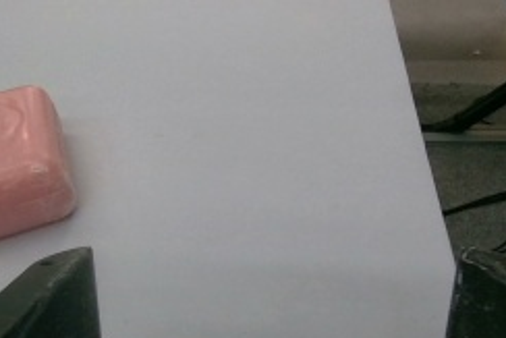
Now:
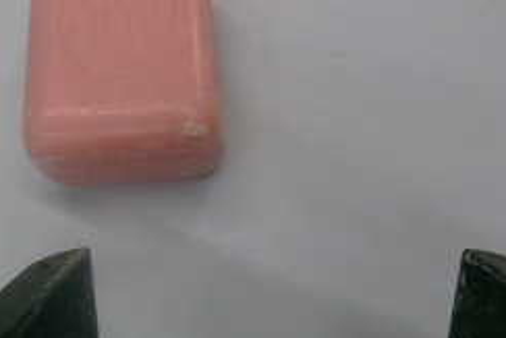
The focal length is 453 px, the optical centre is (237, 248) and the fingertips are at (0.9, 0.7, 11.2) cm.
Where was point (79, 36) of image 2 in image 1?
out of view
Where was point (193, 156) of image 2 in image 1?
[45, 192]
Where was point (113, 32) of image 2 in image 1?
out of view
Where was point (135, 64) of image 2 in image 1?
out of view
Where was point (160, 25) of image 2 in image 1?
[14, 126]
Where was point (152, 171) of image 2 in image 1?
[18, 213]
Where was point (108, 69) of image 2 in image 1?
out of view
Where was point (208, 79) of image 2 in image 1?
[47, 144]
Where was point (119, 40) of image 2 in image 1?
out of view
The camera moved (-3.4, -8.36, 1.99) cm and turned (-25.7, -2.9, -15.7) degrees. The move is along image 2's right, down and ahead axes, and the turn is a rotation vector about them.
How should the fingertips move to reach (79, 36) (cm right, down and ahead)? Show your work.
Same point in image 1: out of view, so can't triangulate
Depth ~ 12.0 cm
Right of the camera = (x - centre x) * depth / focal length = (79 - 237) * 12.0 / 453 = -4.2 cm
Down from the camera = (y - centre y) * depth / focal length = (36 - 248) * 12.0 / 453 = -5.6 cm
From the fingertips = (right, down, depth) - fingertips = (-4.2, -5.6, 12.0) - (0.9, 0.7, 11.2) = (-5.1, -6.3, 0.8) cm
Would the fingertips close on that exact spot? no
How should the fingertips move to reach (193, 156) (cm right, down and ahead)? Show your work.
Same point in image 1: (45, 192)
Lens distortion: small
Corrected for the turn = (45, 192) rotated by (25.7, 2.9, 15.7) degrees = (93, -98)
Shift in y = -98 - 156 = -254 px
Pixels from centre = -98 - 248 = -346 px
Depth = (focal length * move down - pixels from centre * move ahead) / shift = (453 * (-8.36) - (-346) * 1.99) / (-254) = (-3787.08 - (-688.54)) / (-254) = -3098.54 / (-254) = 12.2 cm
Right of the camera = (x - centre x) * depth / focal length = (193 - 237) * 12.2 / 453 = -1.2 cm
Down from the camera = (y - centre y) * depth / focal length = (156 - 248) * 12.2 / 453 = -2.5 cm
From the fingertips = (right, down, depth) - fingertips = (-1.2, -2.5, 12.2) - (0.9, 0.7, 11.2) = (-2.1, -3.2, 1.0) cm
Would the fingertips close on that exact spot? no
